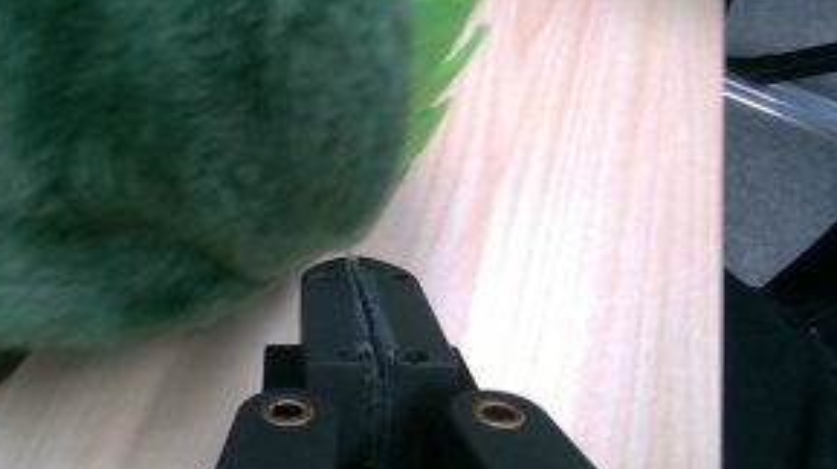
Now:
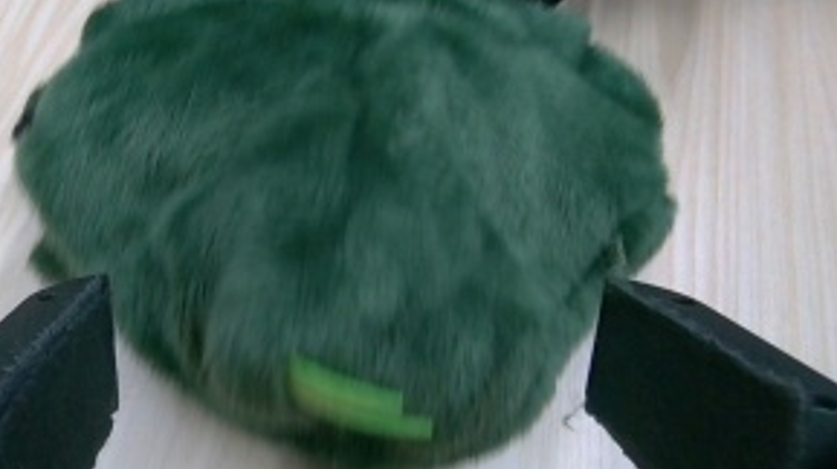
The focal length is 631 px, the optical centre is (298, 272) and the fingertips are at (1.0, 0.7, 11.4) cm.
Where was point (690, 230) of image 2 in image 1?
[510, 216]
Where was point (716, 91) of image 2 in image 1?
[571, 68]
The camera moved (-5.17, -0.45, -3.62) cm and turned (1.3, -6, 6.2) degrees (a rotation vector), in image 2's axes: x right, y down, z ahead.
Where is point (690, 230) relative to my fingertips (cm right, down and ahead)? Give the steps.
Same point in image 1: (510, 216)
Lens distortion: small
With the camera's turn undone = (510, 216) rotated by (-1.3, 6, -6.2) degrees = (579, 201)
Shift in x = 579 - 690 = -111 px
Pixels from centre = 579 - 298 = 281 px
Depth = (focal length * move right - pixels from centre * move ahead) / shift = (631 * (-5.17) - 281 * (-3.62)) / (-111) = (-3262.27 - (-1017.22)) / (-111) = -2245.05 / (-111) = 20.2 cm
Right of the camera: about 12.7 cm
Down from the camera: about -1.4 cm
Offset = (right, down, depth) - fingertips = (12.7, -1.4, 20.2) - (1.0, 0.7, 11.4) = (11.7, -2.1, 8.8) cm
Between the fingers? no
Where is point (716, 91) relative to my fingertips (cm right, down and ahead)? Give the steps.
Same point in image 1: (571, 68)
Lens distortion: small
With the camera's turn undone = (571, 68) rotated by (-1.3, 6, -6.2) degrees = (626, 41)
Shift in x = 626 - 716 = -90 px
Pixels from centre = 626 - 298 = 328 px
Depth = (focal length * move right - pixels from centre * move ahead) / shift = (631 * (-5.17) - 328 * (-3.62)) / (-90) = (-3262.27 - (-1187.36)) / (-90) = -2074.91 / (-90) = 23.1 cm
Right of the camera: about 15.5 cm
Down from the camera: about -6.7 cm
Offset = (right, down, depth) - fingertips = (15.5, -6.7, 23.1) - (1.0, 0.7, 11.4) = (14.5, -7.4, 11.7) cm
Between the fingers? no
